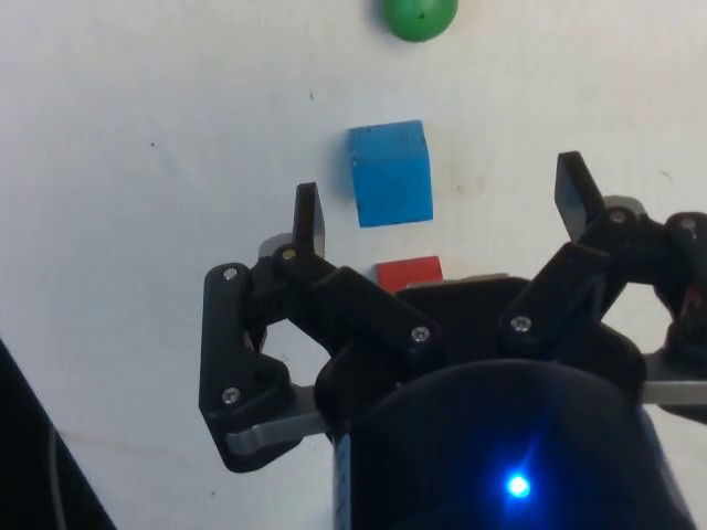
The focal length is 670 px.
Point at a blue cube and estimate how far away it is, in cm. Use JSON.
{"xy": [389, 172], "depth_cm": 41.4}
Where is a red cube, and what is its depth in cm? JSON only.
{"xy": [409, 274], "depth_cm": 50.9}
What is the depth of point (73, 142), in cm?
45.2
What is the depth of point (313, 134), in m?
0.452
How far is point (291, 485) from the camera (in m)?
0.710
